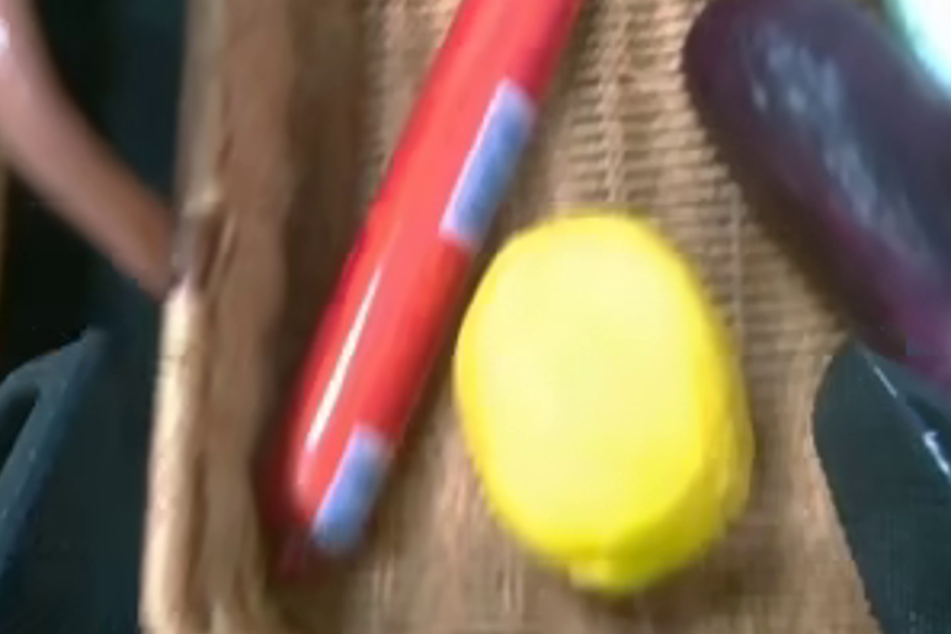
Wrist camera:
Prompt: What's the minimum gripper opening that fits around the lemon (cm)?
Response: 5.8 cm

